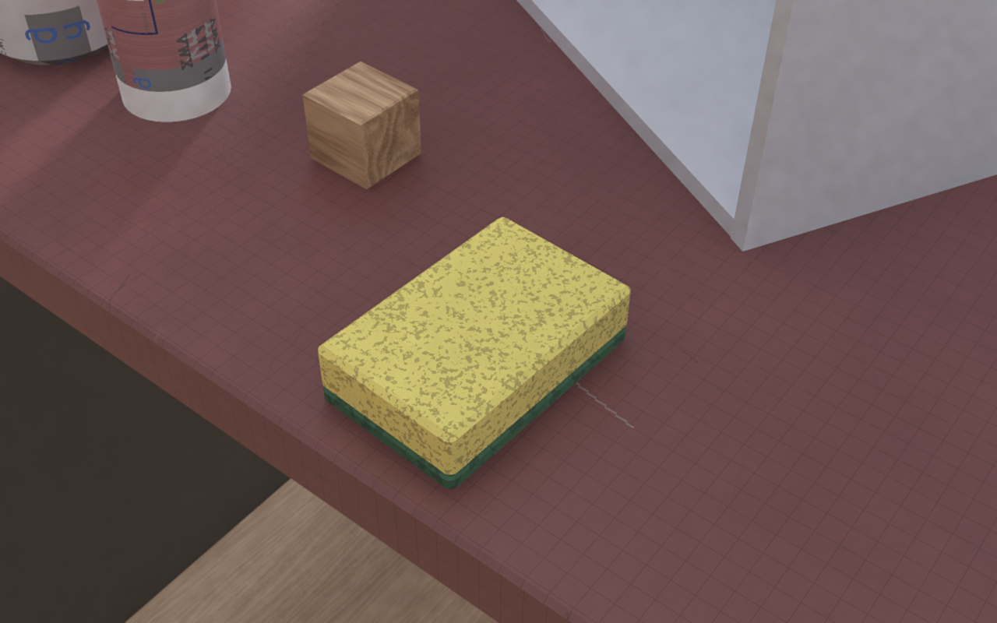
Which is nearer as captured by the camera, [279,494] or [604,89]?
[604,89]

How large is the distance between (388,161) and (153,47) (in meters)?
0.106

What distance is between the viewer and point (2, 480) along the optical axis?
3.649 ft

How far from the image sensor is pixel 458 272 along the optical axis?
38.5 cm

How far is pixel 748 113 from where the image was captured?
48.3 centimetres

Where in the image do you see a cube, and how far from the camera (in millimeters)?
[363,124], 436 millimeters

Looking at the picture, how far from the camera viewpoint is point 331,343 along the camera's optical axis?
1.183 feet

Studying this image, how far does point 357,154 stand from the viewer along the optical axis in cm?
44.8

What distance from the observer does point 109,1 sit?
456 millimetres

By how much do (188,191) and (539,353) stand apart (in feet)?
0.581

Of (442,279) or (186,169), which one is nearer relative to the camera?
(442,279)

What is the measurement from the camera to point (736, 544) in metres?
0.337

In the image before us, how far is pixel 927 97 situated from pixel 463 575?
0.239 m

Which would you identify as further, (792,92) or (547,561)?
(792,92)

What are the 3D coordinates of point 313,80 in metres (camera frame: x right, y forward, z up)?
(-0.082, 0.514, 0.103)

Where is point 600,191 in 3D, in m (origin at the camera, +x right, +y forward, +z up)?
(0.041, 0.458, 0.047)

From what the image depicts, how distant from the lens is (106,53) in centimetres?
52.9

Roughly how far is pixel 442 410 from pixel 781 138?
0.157 meters
